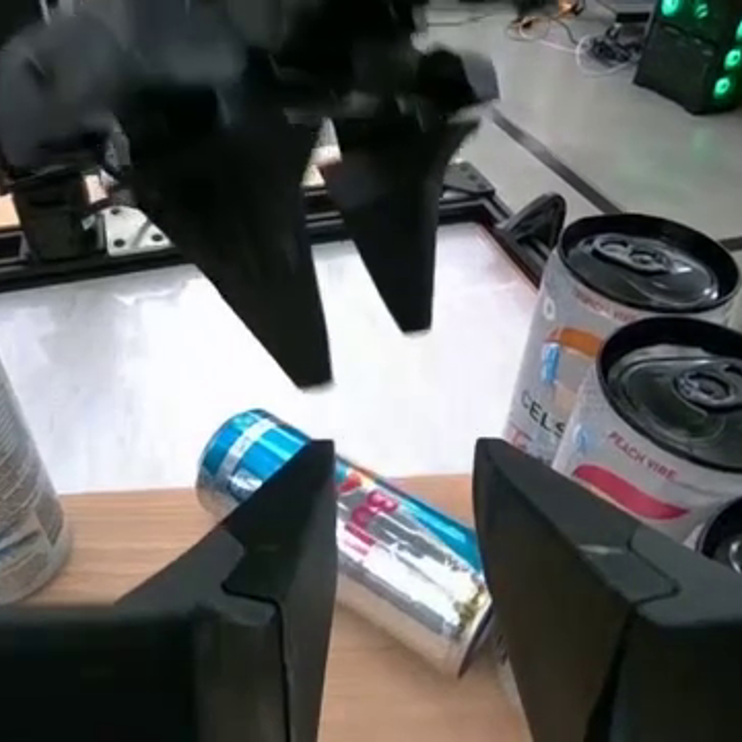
From the end effector fingertips to the black-topped can at (699, 421) it is 8.7 centimetres.
